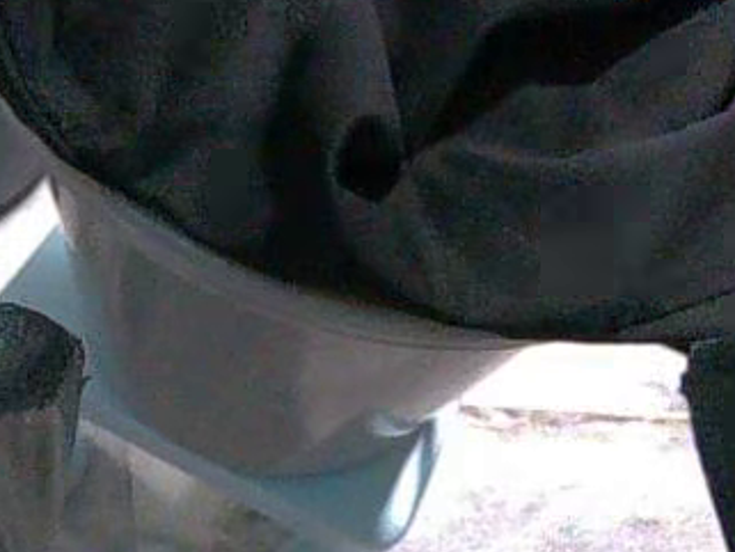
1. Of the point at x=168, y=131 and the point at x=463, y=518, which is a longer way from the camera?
the point at x=463, y=518
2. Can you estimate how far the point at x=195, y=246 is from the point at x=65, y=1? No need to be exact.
around 77 mm
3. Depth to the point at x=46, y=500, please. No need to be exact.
around 90 mm
